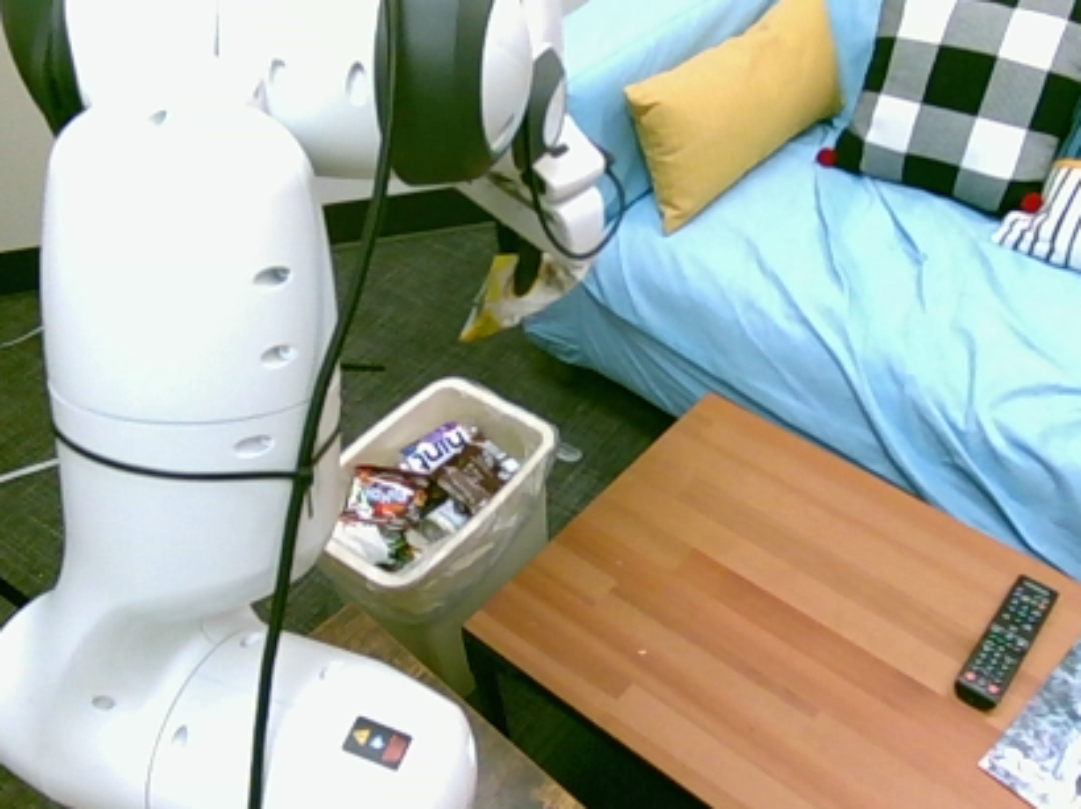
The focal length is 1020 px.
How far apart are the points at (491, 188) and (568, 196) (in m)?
0.11
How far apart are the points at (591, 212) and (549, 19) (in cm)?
17.4
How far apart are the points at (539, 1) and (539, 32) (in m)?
0.03
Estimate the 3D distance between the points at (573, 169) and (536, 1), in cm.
14.8
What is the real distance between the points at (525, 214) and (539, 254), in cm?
7.5
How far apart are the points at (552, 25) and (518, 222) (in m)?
0.21
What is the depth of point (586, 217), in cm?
95.4
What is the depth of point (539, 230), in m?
0.99
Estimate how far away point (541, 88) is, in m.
0.81
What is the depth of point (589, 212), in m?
0.95
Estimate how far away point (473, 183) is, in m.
1.04
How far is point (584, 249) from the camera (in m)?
0.97
